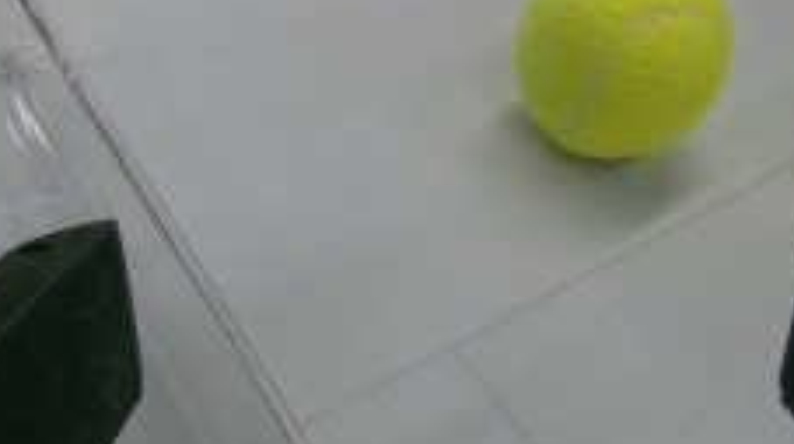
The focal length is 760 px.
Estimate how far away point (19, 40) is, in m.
0.277
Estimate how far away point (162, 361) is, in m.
0.200
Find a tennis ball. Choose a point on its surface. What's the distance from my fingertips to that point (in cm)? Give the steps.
Where the fingertips would meet: pixel (445, 292), depth ~ 10.8 cm
Tennis ball: pixel (627, 29), depth ~ 21.2 cm
Forward = object depth - fingertip depth = 21.2 - 10.8 = 10.4 cm
Right of the fingertips ~ 5.6 cm
Down from the fingertips ~ -7.8 cm
Distance = sqrt(forward**2 + right**2 + down**2) = sqrt(10.4**2 + 5.6**2 + (-7.8)**2) = 14.2 cm
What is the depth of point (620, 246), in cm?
23.7
